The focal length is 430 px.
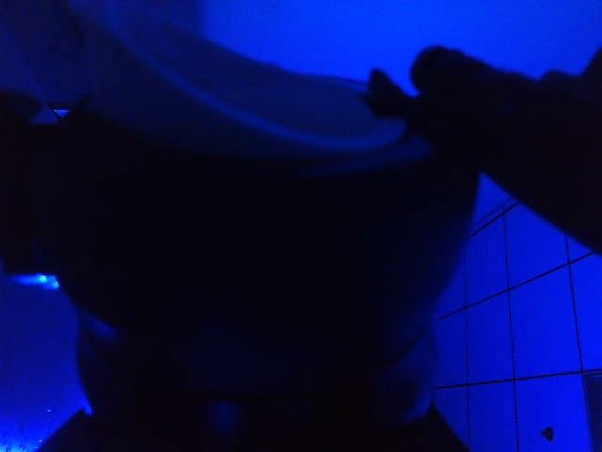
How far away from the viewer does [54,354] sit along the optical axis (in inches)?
29.11

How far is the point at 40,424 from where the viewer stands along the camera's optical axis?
2.389 ft

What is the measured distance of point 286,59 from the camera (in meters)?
2.19

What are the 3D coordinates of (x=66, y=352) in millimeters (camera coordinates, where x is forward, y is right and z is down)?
(790, -441, 235)

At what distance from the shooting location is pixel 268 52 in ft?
7.11

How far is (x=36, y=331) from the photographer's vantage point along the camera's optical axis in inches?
26.01

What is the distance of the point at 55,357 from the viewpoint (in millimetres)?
746

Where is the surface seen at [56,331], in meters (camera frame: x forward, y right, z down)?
(0.737, -0.428, 0.184)

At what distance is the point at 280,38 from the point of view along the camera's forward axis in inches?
82.21

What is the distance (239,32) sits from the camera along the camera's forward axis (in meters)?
2.09

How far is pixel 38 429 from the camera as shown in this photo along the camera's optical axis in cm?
71.9
